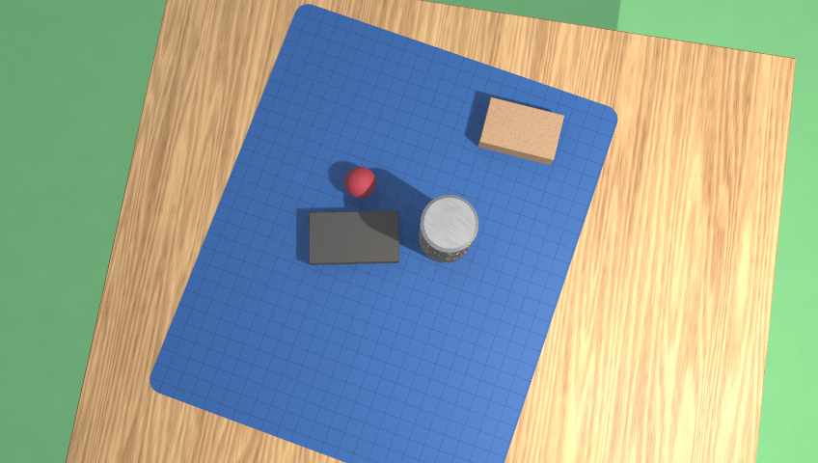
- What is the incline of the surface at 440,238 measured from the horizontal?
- 0 deg
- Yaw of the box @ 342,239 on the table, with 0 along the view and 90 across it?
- 89 deg
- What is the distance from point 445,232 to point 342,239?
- 159 mm
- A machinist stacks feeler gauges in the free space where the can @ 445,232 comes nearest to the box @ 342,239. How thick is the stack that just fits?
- 25 mm
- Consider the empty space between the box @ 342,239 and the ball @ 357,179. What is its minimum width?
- 17 mm
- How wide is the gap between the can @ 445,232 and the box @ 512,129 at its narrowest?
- 93 mm
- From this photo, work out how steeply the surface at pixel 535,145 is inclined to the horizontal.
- 0 deg
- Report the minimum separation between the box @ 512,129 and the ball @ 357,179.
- 139 mm
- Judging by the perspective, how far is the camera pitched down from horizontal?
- 82 deg
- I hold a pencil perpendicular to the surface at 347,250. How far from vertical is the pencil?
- 0 deg
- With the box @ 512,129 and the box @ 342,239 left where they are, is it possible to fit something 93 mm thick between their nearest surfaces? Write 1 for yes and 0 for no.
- 1
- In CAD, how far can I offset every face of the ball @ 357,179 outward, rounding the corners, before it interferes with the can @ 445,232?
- 74 mm
